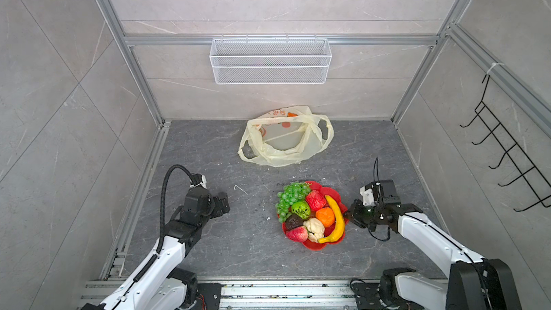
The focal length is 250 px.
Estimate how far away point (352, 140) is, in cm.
115.4
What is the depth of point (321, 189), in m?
0.937
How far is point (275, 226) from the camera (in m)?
0.895
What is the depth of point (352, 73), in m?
1.074
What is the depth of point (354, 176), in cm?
103.2
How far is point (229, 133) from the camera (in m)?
1.179
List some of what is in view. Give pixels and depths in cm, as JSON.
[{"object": "translucent yellowish plastic bag", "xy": [287, 135], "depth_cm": 116.1}]
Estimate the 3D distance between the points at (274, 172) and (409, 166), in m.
0.583
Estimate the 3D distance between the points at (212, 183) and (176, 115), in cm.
44.6
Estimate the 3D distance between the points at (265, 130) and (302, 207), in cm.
44.4
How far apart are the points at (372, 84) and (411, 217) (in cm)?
68.1
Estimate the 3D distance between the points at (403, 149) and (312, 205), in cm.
59.6
